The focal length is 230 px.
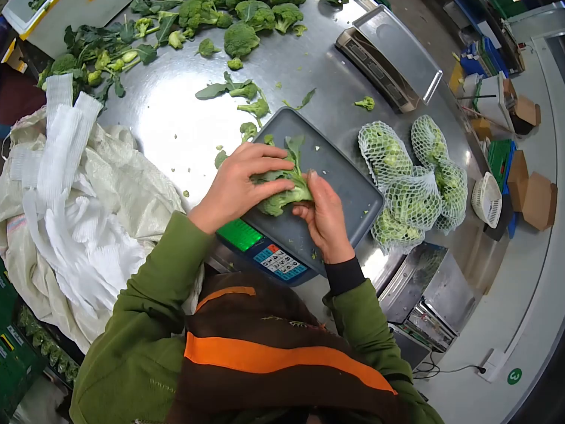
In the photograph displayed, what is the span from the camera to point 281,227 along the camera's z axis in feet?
1.565

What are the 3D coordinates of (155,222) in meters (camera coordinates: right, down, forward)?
(-0.267, 0.026, 0.431)

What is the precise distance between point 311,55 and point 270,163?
0.494 metres

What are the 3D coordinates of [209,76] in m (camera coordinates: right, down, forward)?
(-0.194, -0.363, 0.516)

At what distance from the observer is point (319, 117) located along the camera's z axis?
60.0cm

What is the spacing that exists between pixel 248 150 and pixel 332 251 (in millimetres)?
208

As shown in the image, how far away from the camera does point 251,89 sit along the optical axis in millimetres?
511

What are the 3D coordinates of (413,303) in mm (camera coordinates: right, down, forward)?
(398, 282, 574)

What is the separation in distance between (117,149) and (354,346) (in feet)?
2.020

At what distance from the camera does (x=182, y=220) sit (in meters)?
0.311

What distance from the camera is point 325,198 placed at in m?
0.360

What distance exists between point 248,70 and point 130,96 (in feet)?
1.106

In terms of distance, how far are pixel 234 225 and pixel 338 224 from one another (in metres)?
0.248

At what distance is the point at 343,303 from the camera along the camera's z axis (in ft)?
1.141

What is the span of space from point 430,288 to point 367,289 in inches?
15.53

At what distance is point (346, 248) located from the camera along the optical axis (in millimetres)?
362

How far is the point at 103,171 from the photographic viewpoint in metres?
0.362

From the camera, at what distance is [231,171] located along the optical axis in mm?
296
